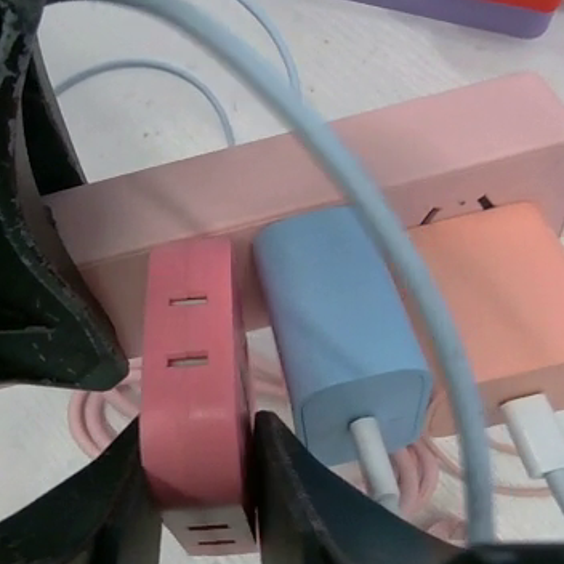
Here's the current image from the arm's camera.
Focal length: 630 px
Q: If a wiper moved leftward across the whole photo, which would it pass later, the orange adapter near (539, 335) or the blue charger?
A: the blue charger
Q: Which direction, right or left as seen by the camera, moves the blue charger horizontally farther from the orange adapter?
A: left
